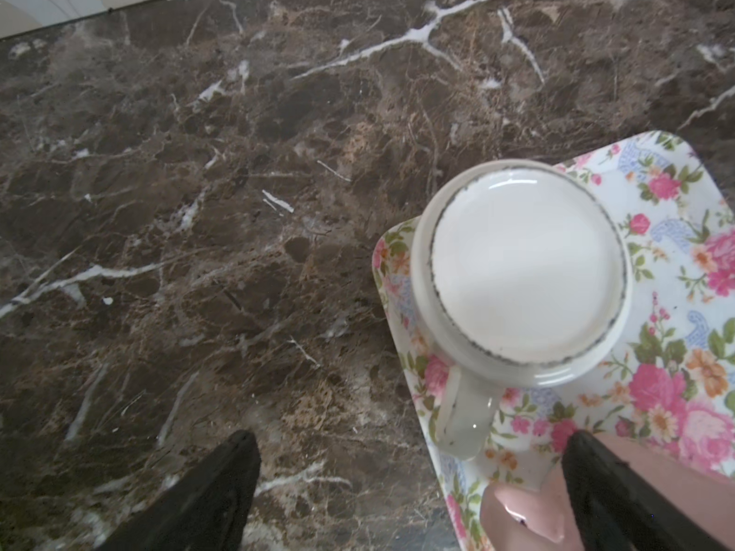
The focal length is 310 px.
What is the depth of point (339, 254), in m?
0.201
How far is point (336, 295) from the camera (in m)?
0.196
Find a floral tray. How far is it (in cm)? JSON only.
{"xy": [713, 381], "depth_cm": 17.8}
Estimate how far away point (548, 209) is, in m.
0.115
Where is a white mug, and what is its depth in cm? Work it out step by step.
Pixel: (521, 263)
Edges: (418, 320), (632, 285)
Size in pixels = sqrt((632 - 418)^2 + (320 - 285)^2) = 217 px
Actual size ≈ 7.5 cm
Distance from the camera = focal length * actual size / size in pixels = 310 * 7.5 / 217 = 10.7 cm
